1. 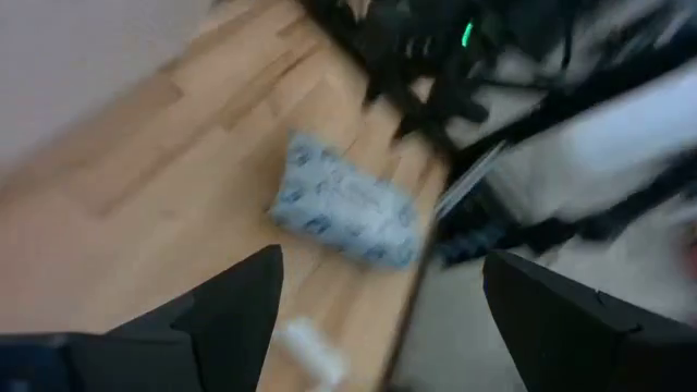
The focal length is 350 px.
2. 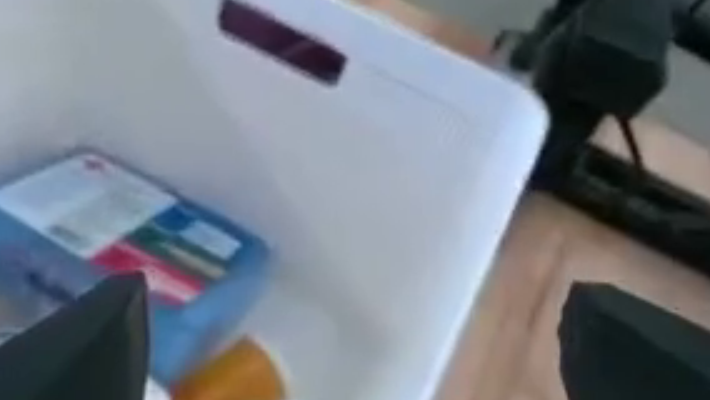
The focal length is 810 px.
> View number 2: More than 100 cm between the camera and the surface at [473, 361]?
Nope
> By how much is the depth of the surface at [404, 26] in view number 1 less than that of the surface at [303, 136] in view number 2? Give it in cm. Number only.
16.0
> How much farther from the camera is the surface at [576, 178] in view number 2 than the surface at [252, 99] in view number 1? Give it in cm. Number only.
29.9
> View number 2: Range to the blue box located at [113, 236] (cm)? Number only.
45.2
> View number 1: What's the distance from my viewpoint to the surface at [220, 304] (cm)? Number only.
6.8
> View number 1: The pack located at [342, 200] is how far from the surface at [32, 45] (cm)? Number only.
27.0
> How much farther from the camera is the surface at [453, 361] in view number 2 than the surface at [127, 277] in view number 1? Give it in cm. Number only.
28.5
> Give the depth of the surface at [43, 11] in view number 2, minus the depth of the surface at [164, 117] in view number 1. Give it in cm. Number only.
11.3
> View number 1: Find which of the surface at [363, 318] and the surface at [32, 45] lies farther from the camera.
surface at [363, 318]
